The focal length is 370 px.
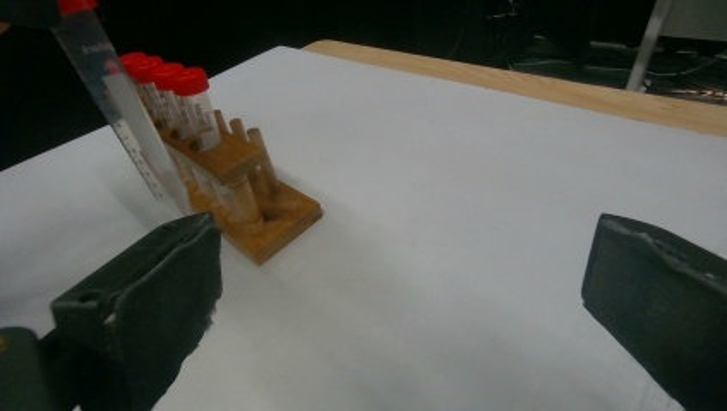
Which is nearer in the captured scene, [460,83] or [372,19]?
[460,83]

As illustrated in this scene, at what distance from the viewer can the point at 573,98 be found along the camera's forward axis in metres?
0.43

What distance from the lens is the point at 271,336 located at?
0.760 ft

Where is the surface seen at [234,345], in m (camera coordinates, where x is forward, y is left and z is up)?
(0.231, 0.080, -0.087)

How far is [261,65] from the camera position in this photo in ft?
1.96

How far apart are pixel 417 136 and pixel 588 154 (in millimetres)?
154

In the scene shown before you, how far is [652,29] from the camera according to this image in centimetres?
131.4

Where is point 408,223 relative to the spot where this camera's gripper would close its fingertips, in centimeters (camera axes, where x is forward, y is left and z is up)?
(17.6, -2.7, -0.8)

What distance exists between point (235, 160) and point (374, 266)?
0.12m

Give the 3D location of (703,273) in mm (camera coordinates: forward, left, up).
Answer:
(61, -56, -11)

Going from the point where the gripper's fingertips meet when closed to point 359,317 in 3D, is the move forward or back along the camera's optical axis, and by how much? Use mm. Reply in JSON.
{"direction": "forward", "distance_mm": 121}

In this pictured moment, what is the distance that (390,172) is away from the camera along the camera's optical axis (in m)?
0.34

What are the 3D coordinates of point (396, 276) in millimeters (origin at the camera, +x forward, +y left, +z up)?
(253, -23, -49)

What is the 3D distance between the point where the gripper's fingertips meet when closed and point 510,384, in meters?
0.14

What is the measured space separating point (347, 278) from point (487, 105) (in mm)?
261

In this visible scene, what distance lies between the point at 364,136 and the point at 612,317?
33.3 cm

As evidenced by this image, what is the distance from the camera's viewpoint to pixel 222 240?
304 millimetres

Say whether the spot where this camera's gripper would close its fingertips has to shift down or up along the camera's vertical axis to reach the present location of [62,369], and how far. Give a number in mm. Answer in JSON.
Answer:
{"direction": "down", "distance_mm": 17}

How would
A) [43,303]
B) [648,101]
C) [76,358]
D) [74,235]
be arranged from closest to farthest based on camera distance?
[76,358] < [43,303] < [74,235] < [648,101]

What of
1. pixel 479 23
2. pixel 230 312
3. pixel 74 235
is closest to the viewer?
pixel 230 312

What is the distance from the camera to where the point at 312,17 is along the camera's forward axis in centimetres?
150.9

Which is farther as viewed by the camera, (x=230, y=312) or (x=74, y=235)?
(x=74, y=235)

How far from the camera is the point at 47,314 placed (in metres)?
0.27

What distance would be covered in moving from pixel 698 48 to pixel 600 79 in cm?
43.7

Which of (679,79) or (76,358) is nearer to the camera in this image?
(76,358)

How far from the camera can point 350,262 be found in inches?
10.53

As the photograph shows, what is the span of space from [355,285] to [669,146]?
0.29 m
